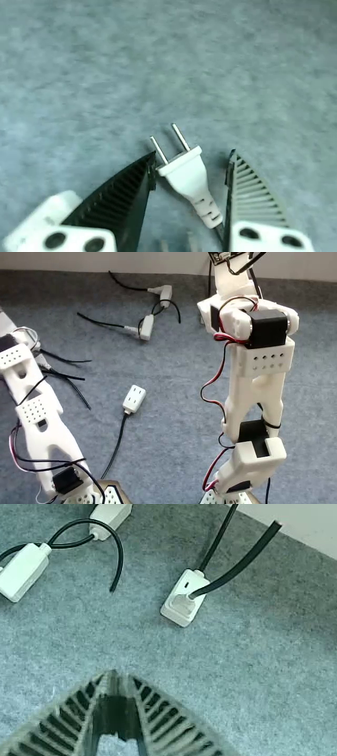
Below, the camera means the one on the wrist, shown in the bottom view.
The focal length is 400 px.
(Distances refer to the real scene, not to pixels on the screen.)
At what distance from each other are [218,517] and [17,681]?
0.270 m

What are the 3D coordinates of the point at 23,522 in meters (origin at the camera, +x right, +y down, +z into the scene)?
(-0.144, -0.106, 0.389)

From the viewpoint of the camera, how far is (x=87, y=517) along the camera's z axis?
408mm

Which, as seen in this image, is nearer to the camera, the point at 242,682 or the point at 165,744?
the point at 165,744

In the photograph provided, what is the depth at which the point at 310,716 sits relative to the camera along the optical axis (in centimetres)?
38.9

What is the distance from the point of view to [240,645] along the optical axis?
1.306 ft

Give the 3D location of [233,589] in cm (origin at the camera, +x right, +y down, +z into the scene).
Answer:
(6.7, -4.2, 41.8)

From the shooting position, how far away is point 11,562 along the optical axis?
339 millimetres

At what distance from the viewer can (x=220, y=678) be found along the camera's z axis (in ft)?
1.249

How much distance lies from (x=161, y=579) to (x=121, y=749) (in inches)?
6.53

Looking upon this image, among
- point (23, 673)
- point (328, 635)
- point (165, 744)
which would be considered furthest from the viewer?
point (328, 635)

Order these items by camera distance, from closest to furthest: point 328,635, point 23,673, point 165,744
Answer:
point 165,744
point 23,673
point 328,635

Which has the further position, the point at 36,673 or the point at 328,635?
the point at 328,635

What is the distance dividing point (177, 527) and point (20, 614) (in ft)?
0.614

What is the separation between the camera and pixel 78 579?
15.01 inches

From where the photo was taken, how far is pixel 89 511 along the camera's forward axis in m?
0.411

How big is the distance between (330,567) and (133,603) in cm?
22.8

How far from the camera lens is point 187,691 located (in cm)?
36.9

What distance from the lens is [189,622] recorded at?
0.376 metres

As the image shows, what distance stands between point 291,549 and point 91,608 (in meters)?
0.231

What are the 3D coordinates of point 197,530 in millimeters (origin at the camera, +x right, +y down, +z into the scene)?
(31, -108, 433)

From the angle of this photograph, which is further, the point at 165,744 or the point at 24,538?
the point at 24,538

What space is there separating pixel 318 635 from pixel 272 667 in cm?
6.7
